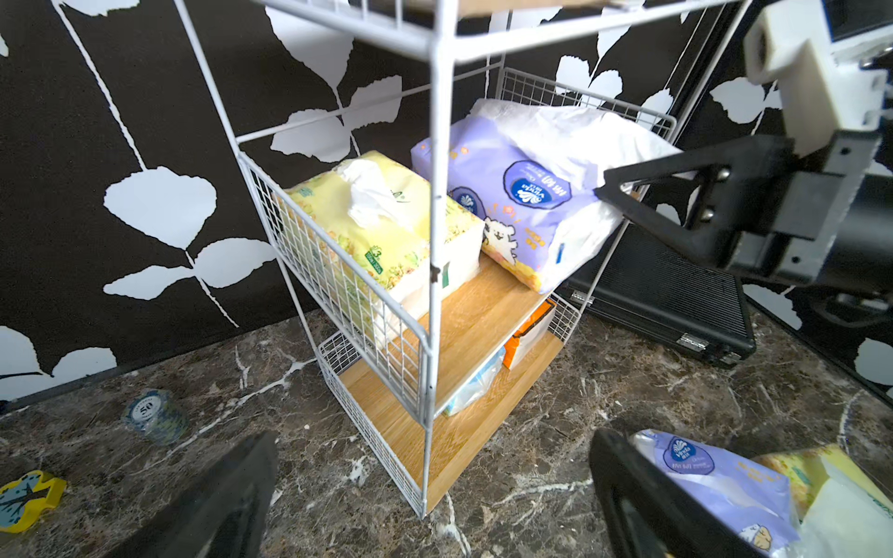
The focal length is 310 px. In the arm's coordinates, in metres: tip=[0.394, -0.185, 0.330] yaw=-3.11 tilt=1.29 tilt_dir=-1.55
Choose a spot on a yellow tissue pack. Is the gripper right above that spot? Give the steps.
Yellow tissue pack: pixel (389, 245)
Spot straight below the gripper: below the image
Offset right in the image ≈ -0.029 m
Offset up in the image ≈ 0.108 m
Image right, in the arm's axes = (cos(yaw), sin(yaw)) = (cos(-3.11), sin(-3.11)) = (-1.000, -0.032)
Image up, in the arm's axes = (-sin(yaw), cos(yaw)) = (0.032, -1.000)
Move = offset right × image right + offset up × image up = -0.029 × (-1.000, -0.032) + 0.108 × (0.032, -1.000) = (0.032, -0.107) m
New position = tip + move = (0.394, -0.185) + (0.032, -0.107) = (0.426, -0.292) m
Length of the move = √(0.032² + (-0.107)²) = 0.112 m
Lined up (within 0.02 m)? 0.112 ≥ 0.02, so no
